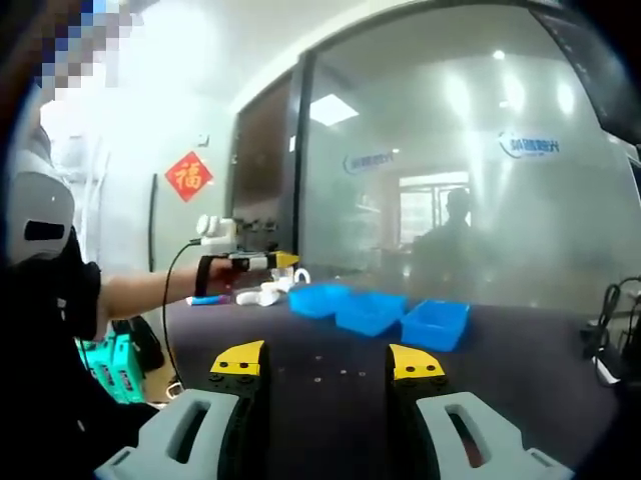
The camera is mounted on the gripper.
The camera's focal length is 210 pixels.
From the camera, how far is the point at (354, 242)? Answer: approx. 34.1 inches
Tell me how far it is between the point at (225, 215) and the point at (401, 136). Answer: approx. 60.7 inches
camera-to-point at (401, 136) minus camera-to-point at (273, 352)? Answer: approx. 14.3 inches
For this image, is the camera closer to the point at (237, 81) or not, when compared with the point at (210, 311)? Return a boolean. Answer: false
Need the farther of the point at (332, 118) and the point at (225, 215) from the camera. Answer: the point at (225, 215)
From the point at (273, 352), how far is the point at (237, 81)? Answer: approx. 94.7 inches
